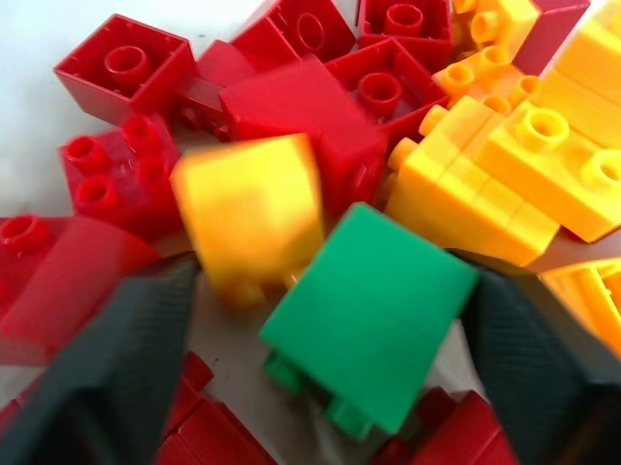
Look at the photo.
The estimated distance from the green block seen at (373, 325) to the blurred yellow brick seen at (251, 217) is 3.6 cm.
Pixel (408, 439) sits 9.0 cm from the camera.
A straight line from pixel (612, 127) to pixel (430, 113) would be 4.2 cm long.
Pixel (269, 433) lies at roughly 9.2 cm from the camera.
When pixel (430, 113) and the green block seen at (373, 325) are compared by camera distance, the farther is pixel (430, 113).
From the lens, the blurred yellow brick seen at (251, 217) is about 8.9 cm away.
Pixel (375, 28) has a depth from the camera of 14.0 cm.
